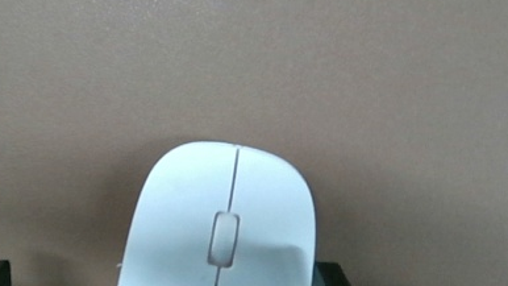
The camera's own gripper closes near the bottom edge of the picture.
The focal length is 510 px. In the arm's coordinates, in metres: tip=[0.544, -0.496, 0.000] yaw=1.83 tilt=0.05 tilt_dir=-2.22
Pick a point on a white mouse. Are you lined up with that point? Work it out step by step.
White mouse: pixel (219, 274)
Spot straight below the gripper: (162, 273)
Gap right in the picture ≈ 0.018 m
Gap up in the picture ≈ 0.003 m
Picture right, in the arm's axes = (cos(yaw), sin(yaw)) = (cos(1.83), sin(1.83)) = (-0.256, 0.967)
Picture up, in the arm's axes = (-sin(yaw), cos(yaw)) = (-0.967, -0.256)
Move = gap right × picture right + gap up × picture up = 0.018 × (-0.256, 0.967) + 0.003 × (-0.967, -0.256) = (-0.008, 0.017) m
New position = tip + move = (0.544, -0.496) + (-0.008, 0.017) = (0.536, -0.479) m
Distance to move = √((-0.008)² + 0.017²) = 0.019 m
Lined up (within 0.02 m)? 0.019 < 0.02, so yes
